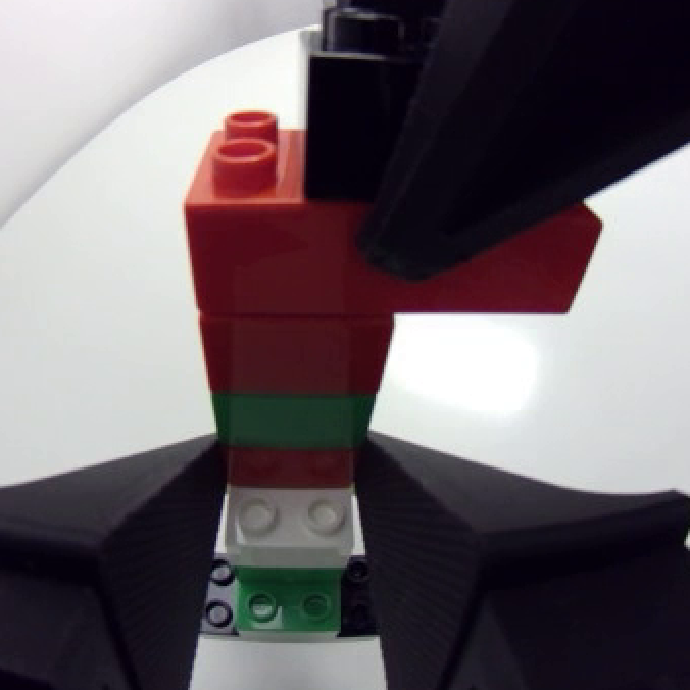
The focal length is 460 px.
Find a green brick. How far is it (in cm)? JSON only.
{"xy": [264, 421], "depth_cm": 9.0}
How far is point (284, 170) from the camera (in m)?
0.064
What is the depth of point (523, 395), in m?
0.268
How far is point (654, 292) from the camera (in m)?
0.283
